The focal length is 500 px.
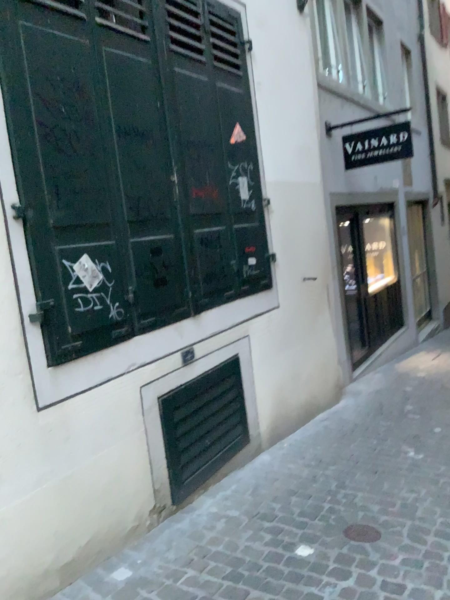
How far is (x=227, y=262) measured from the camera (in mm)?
3406

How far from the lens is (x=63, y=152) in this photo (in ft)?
7.32

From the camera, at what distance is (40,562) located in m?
2.06

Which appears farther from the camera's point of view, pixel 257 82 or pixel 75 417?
pixel 257 82

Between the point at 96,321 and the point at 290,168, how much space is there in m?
2.49

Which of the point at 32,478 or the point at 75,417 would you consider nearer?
the point at 32,478

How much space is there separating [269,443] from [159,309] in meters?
1.61

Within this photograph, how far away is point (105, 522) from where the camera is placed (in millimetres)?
2365

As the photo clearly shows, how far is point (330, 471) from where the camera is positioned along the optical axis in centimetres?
331

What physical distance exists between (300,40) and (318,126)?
777 mm

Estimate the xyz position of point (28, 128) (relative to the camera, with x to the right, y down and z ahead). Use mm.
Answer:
(-812, -682, 2078)

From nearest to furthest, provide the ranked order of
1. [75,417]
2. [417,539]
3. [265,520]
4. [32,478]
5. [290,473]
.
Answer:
[32,478] → [75,417] → [417,539] → [265,520] → [290,473]

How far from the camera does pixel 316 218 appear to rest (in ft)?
15.4

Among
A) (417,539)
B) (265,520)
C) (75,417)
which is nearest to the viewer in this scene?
(75,417)

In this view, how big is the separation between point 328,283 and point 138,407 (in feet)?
9.31

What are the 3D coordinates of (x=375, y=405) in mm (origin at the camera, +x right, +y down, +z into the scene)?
(1441, 1069, 4781)

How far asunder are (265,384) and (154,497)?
1350mm

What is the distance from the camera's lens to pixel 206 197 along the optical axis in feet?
10.5

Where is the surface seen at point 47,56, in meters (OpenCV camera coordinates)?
(-0.77, -1.03, 2.17)

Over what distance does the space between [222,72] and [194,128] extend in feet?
2.02

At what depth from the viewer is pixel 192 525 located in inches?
105

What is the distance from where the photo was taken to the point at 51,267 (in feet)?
7.09

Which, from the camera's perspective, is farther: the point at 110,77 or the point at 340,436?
the point at 340,436
